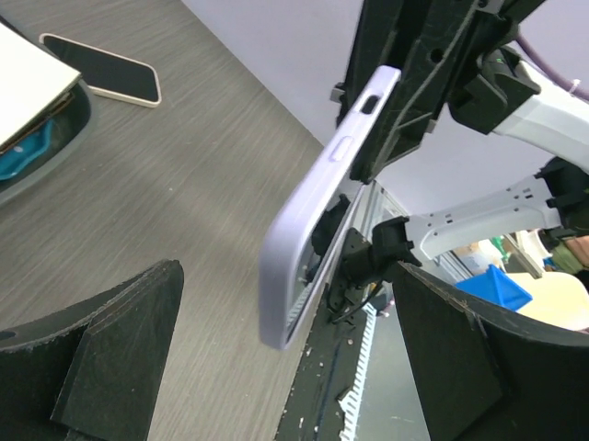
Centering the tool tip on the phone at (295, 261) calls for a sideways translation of 0.3 cm to the right.
